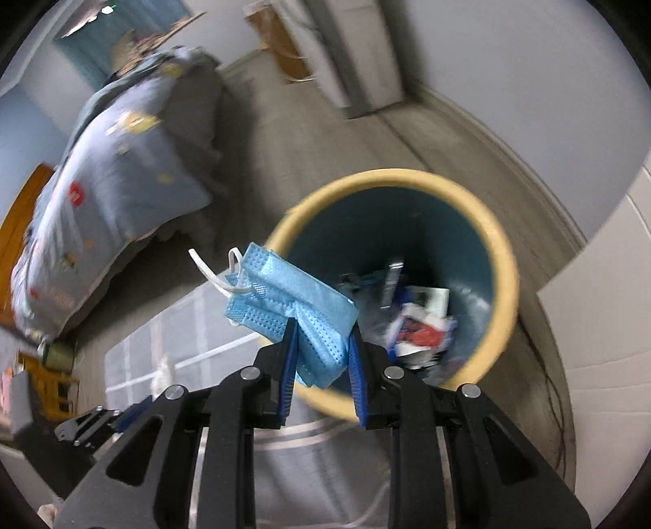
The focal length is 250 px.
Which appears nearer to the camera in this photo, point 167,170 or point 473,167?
point 167,170

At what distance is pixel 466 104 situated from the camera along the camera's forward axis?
1.603 feet

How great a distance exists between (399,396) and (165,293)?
2.925ft

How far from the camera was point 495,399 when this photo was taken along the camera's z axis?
0.324m

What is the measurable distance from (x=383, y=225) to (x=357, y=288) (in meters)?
0.121

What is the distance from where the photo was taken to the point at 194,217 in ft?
2.054

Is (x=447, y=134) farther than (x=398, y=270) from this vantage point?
Yes

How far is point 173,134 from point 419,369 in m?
0.872

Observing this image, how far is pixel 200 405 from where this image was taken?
0.066 metres

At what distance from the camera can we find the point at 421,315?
1.146ft

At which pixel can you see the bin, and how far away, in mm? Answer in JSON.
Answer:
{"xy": [505, 261], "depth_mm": 184}

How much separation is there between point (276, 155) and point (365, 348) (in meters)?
0.868

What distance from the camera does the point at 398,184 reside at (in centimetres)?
26.9

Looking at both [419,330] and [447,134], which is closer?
[419,330]

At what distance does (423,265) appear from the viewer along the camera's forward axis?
398mm

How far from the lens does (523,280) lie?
38.4 centimetres

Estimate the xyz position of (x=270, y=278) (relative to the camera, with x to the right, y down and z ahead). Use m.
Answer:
(-0.024, 0.006, 0.115)

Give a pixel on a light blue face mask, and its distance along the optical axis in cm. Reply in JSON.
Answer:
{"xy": [293, 301], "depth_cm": 12.0}

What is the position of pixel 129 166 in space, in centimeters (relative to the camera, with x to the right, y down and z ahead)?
(-45.1, -23.4, 42.0)
